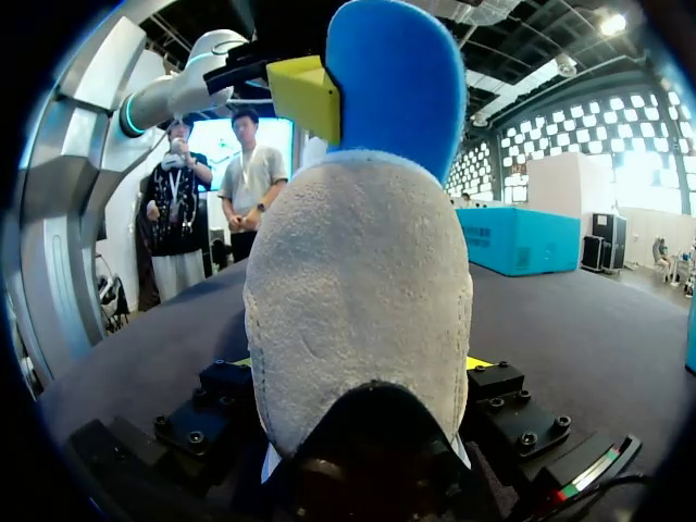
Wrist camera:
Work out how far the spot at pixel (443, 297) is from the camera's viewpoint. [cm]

6.1

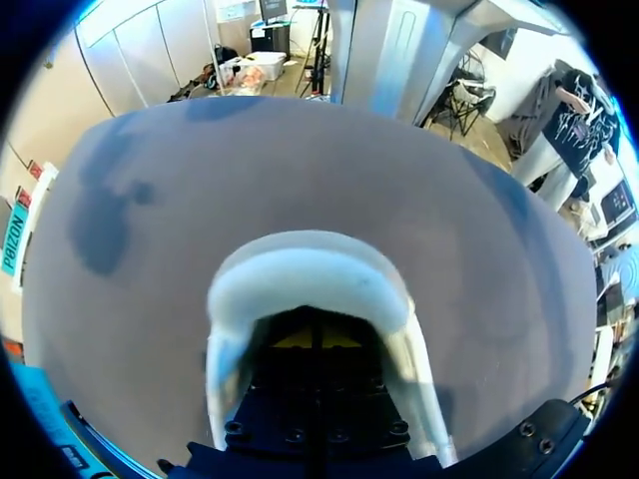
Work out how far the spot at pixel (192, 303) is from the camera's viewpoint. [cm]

14.2

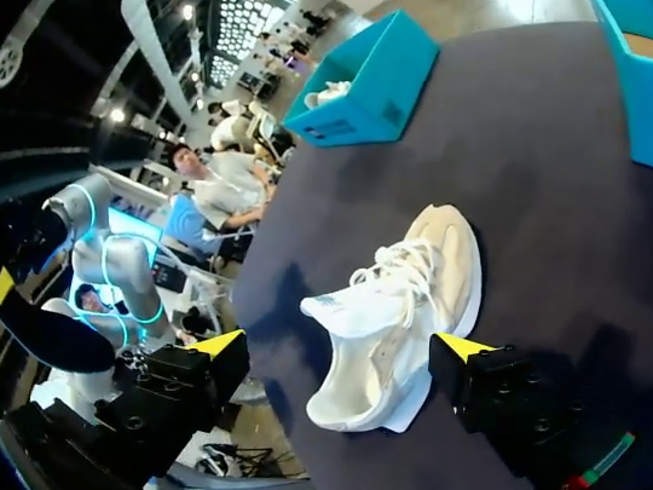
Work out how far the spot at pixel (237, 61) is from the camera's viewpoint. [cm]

574.0

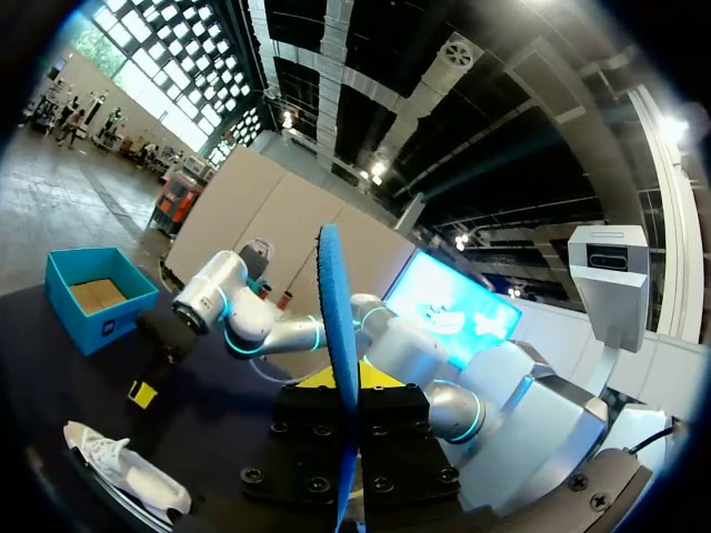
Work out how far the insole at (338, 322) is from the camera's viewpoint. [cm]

7.6

